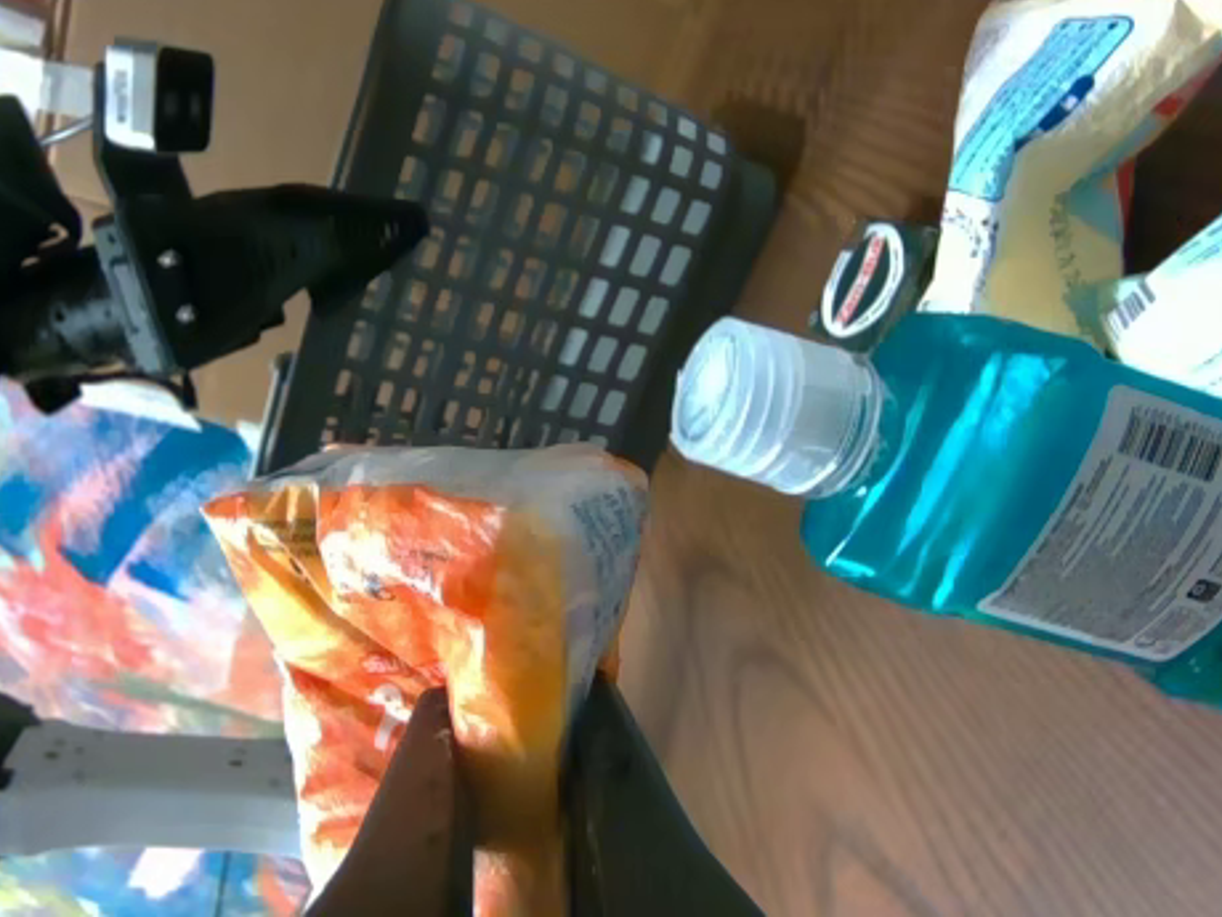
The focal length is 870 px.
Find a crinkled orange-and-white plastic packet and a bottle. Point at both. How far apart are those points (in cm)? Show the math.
Crinkled orange-and-white plastic packet: pixel (434, 562), depth ~ 8.3 cm
Bottle: pixel (1061, 501), depth ~ 18.1 cm
Gap across the image ~ 12.7 cm
Depth gap = 18.1 - 8.3 = 9.8 cm
Total distance = sqrt(gap across the image**2 + depth gap**2) = sqrt(12.7**2 + 9.8**2) = 16.0 cm
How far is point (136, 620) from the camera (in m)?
1.121
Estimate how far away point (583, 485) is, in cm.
8.9
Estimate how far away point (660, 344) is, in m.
0.587
